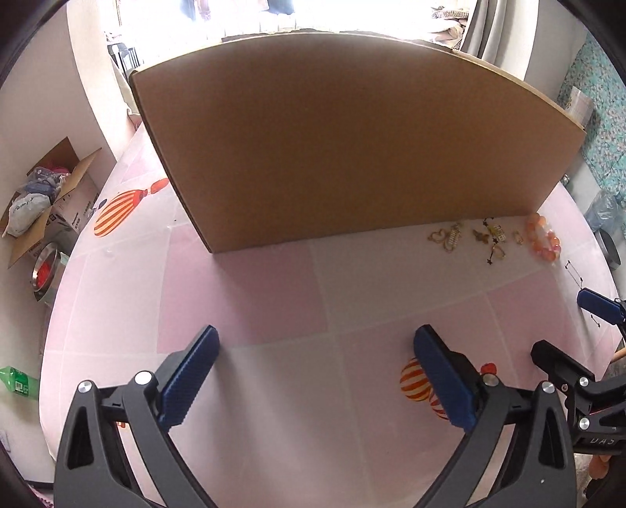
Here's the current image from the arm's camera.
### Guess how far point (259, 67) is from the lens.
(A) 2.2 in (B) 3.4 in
A

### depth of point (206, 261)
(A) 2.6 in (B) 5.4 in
B

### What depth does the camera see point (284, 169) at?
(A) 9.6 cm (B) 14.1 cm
A

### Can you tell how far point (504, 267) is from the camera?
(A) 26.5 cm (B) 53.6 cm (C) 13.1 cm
C

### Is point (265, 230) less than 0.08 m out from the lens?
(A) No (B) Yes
A

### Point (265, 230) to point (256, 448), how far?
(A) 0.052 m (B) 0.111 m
B

